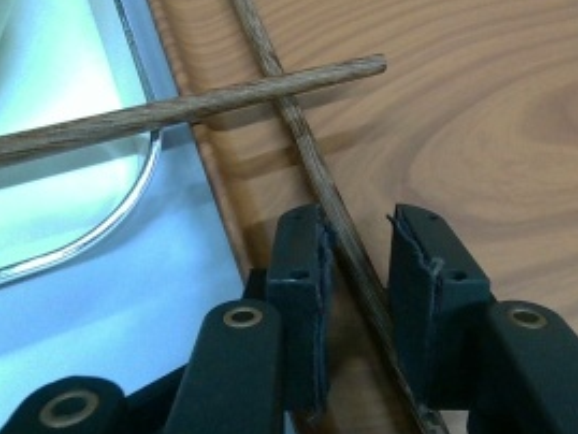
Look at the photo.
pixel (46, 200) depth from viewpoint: 12 cm
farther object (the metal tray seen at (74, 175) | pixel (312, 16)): pixel (312, 16)
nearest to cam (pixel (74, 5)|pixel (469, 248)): pixel (469, 248)
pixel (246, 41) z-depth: 13 cm
